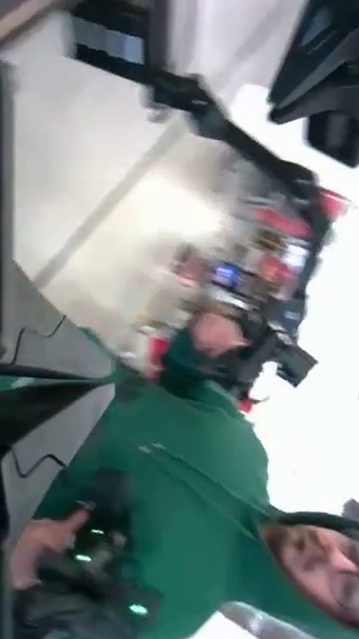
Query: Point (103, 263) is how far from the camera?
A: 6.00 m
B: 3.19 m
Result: B
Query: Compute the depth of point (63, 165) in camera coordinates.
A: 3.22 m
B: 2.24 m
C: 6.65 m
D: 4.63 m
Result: B
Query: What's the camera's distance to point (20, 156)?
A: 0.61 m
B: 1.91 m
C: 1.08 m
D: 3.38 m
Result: B
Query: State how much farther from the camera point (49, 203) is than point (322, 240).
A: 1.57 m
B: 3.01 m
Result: A
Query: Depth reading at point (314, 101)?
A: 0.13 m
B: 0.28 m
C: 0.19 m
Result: B
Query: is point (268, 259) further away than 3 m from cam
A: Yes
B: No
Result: A
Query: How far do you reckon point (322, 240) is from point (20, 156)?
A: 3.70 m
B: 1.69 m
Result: B
